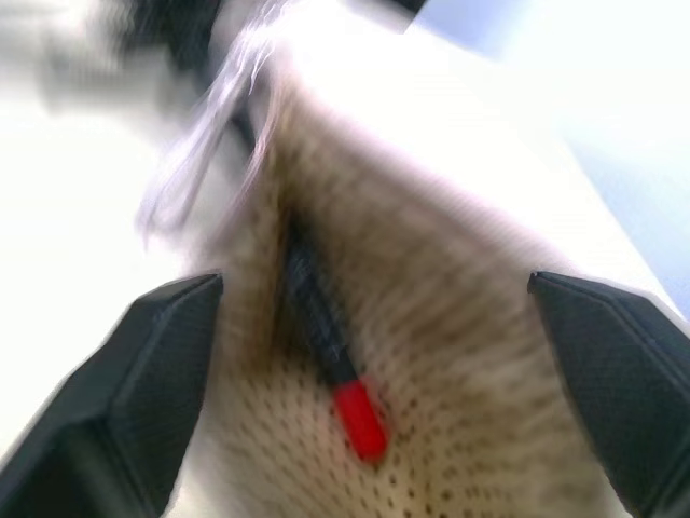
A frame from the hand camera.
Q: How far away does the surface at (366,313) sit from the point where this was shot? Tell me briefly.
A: Looks like 16.6 cm.
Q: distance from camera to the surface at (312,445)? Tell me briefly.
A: Close to 15.7 cm.
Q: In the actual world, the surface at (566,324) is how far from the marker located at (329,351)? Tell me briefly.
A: approx 10.1 cm
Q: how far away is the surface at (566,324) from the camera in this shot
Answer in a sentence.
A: I'd say 8.6 cm.
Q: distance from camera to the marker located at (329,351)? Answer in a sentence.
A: It's about 17.0 cm away.
